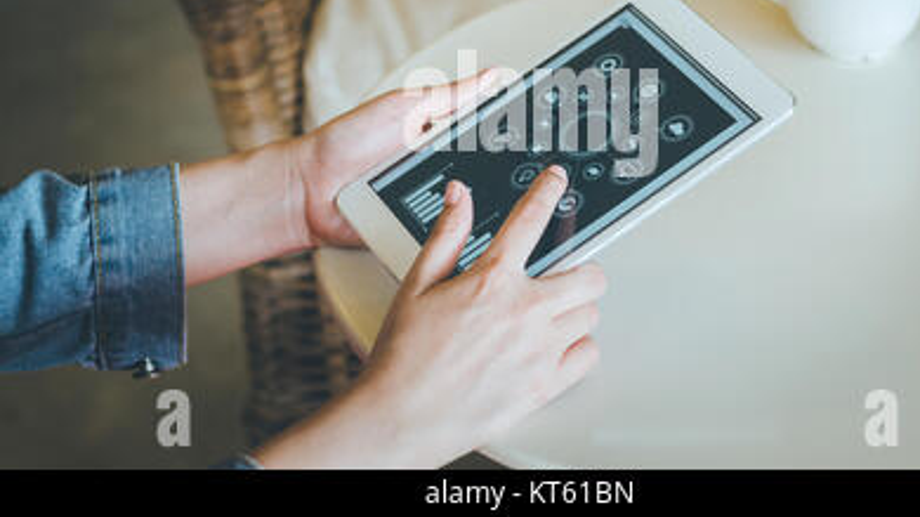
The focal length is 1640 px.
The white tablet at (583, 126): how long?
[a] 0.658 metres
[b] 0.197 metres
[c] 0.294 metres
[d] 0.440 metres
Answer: [b]
